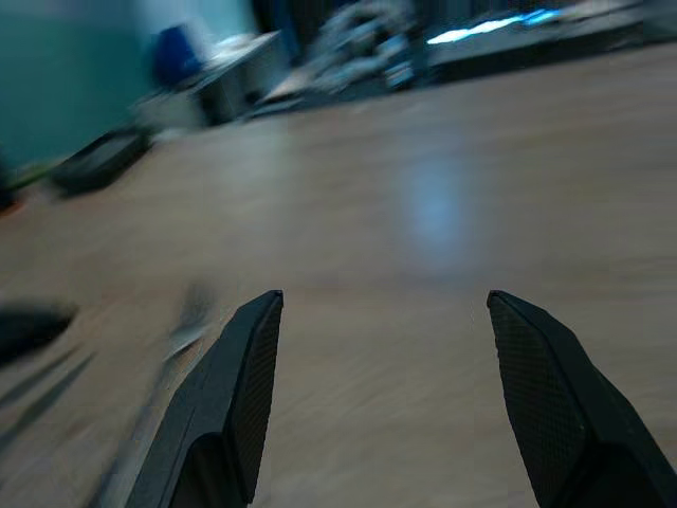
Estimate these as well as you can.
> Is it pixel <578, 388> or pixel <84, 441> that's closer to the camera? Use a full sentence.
Of pixel <578, 388> and pixel <84, 441>, the one in front from the camera's view is pixel <578, 388>.
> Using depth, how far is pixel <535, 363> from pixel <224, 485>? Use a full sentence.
The distance from pixel <535, 363> to pixel <224, 485> is 60 mm.
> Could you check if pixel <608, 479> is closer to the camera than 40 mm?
nope
